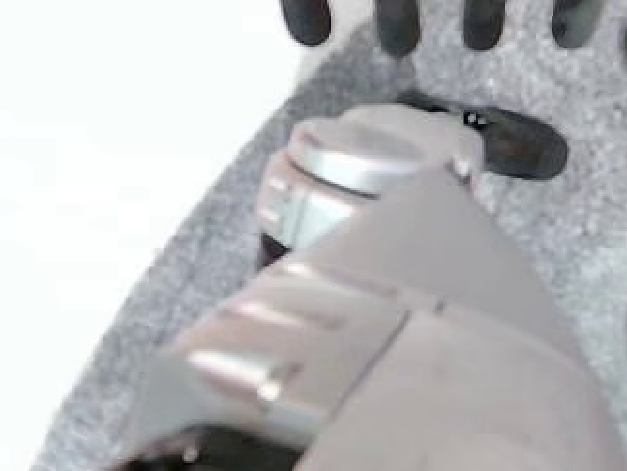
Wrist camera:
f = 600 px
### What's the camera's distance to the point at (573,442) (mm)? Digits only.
125

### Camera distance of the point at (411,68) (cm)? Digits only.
61.7

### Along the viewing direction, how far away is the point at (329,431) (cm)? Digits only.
11.1

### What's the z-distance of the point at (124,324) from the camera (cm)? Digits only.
78.1

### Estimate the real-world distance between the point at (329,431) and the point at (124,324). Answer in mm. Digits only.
708

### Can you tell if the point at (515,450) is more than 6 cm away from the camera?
yes

